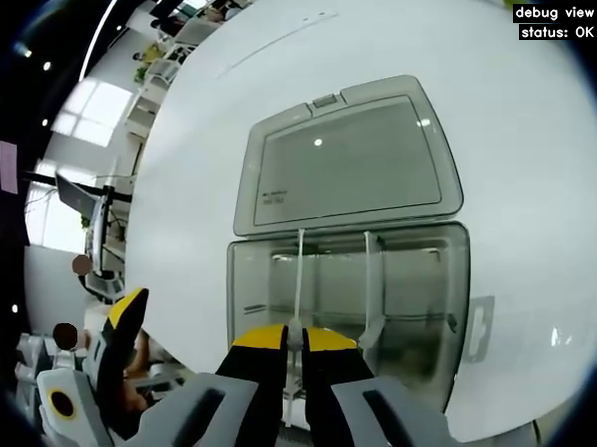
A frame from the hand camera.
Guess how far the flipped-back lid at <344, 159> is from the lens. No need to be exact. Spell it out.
one hundred forty-three millimetres
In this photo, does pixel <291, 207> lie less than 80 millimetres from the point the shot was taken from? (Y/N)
N
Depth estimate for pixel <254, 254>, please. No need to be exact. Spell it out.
one hundred seventy-two millimetres
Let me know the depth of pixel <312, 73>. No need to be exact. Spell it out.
two hundred eleven millimetres
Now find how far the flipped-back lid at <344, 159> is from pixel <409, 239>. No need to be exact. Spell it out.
seventy-two millimetres
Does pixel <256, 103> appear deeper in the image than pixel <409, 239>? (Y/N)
Y
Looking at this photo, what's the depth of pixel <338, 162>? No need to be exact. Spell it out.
one hundred forty-four millimetres
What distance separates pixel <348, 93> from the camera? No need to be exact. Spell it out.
one hundred forty-five millimetres
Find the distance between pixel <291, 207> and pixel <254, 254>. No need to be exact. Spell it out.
fifty-two millimetres
